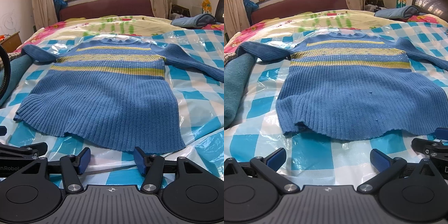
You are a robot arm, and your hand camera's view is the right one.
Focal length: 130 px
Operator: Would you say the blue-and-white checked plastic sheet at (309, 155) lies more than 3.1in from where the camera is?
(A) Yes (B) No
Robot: A
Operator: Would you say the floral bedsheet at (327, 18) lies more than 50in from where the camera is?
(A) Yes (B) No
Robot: B
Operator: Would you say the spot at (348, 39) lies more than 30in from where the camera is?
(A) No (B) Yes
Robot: A
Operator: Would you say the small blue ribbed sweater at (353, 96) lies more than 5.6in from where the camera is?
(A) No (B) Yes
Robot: B
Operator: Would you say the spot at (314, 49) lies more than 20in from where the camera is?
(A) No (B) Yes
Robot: A
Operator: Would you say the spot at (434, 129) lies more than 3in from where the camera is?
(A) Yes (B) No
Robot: A
